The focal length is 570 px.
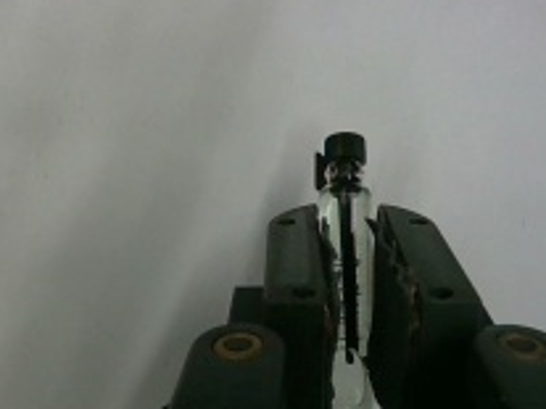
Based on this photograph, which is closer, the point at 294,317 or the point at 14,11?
the point at 294,317

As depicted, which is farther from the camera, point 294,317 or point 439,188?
point 439,188

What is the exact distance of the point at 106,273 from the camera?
0.445 feet

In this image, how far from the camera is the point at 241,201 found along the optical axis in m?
0.140

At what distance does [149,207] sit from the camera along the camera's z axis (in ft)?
0.458

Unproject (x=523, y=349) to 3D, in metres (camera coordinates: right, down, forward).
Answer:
(0.031, 0.018, 0.069)

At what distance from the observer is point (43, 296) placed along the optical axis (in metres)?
0.134

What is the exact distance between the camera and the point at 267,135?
0.144m

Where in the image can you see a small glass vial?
(346, 217)

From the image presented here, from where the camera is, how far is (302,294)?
0.077 m

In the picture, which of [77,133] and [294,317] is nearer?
[294,317]

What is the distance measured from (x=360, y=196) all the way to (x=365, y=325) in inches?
0.83

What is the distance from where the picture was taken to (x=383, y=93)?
14.7cm

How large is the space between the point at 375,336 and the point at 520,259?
6.9 centimetres

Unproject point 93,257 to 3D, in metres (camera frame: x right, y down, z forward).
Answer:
(-0.042, 0.013, 0.137)

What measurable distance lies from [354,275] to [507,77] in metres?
0.087

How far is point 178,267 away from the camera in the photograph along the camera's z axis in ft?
0.447

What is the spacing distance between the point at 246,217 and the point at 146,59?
4.8 centimetres
